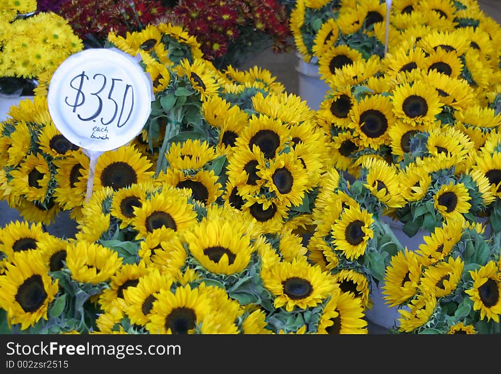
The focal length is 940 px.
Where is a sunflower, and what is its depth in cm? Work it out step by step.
Pixel: (185, 312)
Opposite edges: (151, 310), (232, 321)
Apparent size = √((232 - 151)² + (321 - 310)²) = 82 px
Actual size ≈ 12.0 cm
Depth = focal length × actual size / apparent size = 940 × 12.0 / 82 = 137.6 cm
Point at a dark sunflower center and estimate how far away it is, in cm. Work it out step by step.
Pixel: (31, 294)
Opposite edges: (26, 312), (37, 274)
Apparent size = √((37 - 26)² + (312 - 274)²) = 40 px
Actual size ≈ 6.2 cm
Depth = focal length × actual size / apparent size = 940 × 6.2 / 40 = 145.7 cm
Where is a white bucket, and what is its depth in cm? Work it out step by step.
Pixel: (377, 295)
Opposite edges: (379, 325), (403, 224)
Apparent size = √((403 - 379)² + (325 - 224)²) = 104 px
Actual size ≈ 23.0 cm
Depth = focal length × actual size / apparent size = 940 × 23.0 / 104 = 207.9 cm
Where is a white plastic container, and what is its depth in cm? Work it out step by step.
Pixel: (310, 82)
Opposite edges: (298, 52), (318, 109)
Apparent size = √((318 - 298)² + (109 - 52)²) = 60 px
Actual size ≈ 18.5 cm
Depth = focal length × actual size / apparent size = 940 × 18.5 / 60 = 289.8 cm
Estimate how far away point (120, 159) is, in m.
1.813
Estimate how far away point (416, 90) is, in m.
2.086
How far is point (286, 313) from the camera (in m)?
1.485
